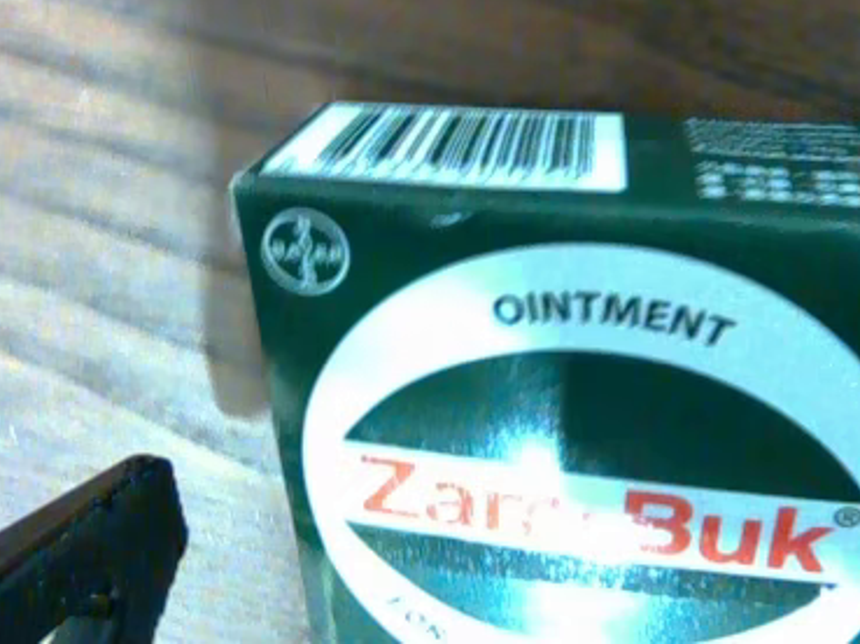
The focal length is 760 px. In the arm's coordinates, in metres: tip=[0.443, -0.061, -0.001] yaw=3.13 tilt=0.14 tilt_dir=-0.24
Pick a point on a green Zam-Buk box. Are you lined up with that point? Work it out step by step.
Green Zam-Buk box: pixel (637, 327)
Spot straight below the gripper: (483, 493)
Error right in the picture ≈ 0.015 m
Error up in the picture ≈ 0.037 m
Picture right, in the arm's axes = (cos(yaw), sin(yaw)) = (cos(3.13), sin(3.13)) = (-1.000, 0.012)
Picture up, in the arm's axes = (-sin(yaw), cos(yaw)) = (-0.012, -1.000)
Move = error right * picture right + error up * picture up = 0.015 * (-1.000, 0.012) + 0.037 * (-0.012, -1.000) = (-0.015, -0.037) m
Goal = tip + move = (0.443, -0.061) + (-0.015, -0.037) = (0.428, -0.098) m
Distance to move = sqrt((-0.015)^2 + (-0.037)^2) = 0.040 m
Lined up (within 0.02 m)? 0.040 >= 0.02, so no
